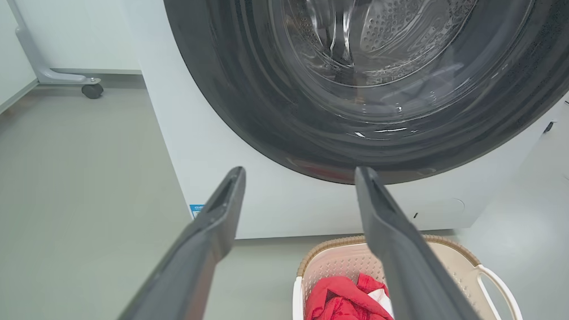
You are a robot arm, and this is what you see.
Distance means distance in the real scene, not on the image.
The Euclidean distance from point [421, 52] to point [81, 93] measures 110.9cm.
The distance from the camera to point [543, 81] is 32.4cm.
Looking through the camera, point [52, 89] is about 101.2cm away.
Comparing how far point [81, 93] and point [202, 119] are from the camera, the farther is point [81, 93].
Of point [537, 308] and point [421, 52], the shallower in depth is point [421, 52].
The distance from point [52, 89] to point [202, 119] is 98.9cm.
